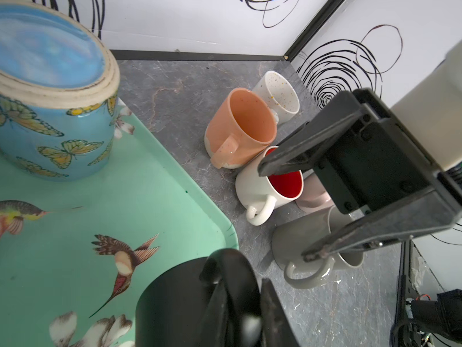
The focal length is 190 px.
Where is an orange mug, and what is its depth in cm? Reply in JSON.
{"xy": [240, 133], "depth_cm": 25.3}
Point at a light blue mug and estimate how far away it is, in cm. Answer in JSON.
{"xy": [46, 74], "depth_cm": 12.4}
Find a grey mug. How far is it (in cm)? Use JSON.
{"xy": [300, 233], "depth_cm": 28.4}
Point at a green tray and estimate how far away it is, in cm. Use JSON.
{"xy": [42, 275], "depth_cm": 16.6}
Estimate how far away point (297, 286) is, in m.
0.25
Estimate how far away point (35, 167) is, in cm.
17.2
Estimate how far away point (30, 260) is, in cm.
16.6
